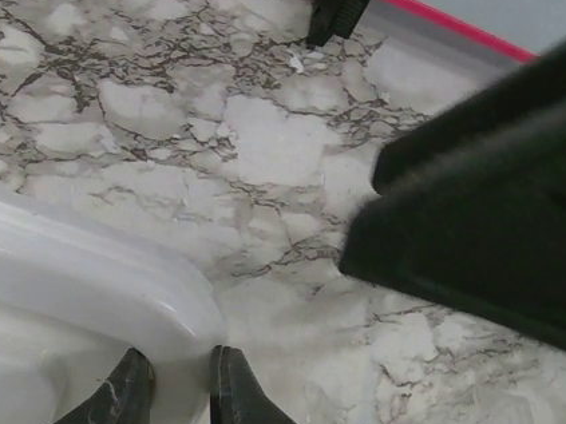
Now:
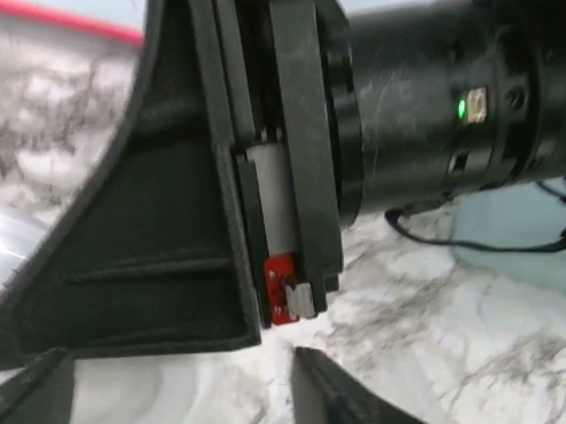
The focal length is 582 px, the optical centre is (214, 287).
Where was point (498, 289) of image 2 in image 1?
out of view
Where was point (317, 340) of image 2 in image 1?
[415, 365]
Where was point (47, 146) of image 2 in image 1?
[139, 79]
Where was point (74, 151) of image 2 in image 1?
[171, 90]
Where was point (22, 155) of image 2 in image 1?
[105, 87]
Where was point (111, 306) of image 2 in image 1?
moved
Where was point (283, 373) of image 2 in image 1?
[367, 399]
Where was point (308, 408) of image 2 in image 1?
on the gripper
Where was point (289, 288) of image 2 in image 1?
moved
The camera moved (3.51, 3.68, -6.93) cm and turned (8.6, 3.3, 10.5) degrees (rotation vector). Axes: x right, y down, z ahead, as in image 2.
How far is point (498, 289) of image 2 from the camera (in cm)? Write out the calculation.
Same point in image 1: out of view, so can't triangulate
Depth ≈ 47.4 cm
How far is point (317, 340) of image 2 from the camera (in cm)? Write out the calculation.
Same point in image 1: (415, 365)
Lens distortion: small
Without the rotation = (415, 365) rotated by (-8.6, -3.3, -10.5) degrees = (402, 418)
Disparity in x = 402 - 317 = 85 px
Pixels from centre = 402 - 214 = 188 px
Depth = (focal length * move right - pixels from centre * move ahead) / disparity = (582 * 3.51 - 188 * (-6.93)) / 85 = (2042.82 - (-1302.84)) / 85 = 3345.66 / 85 = 39.4 cm
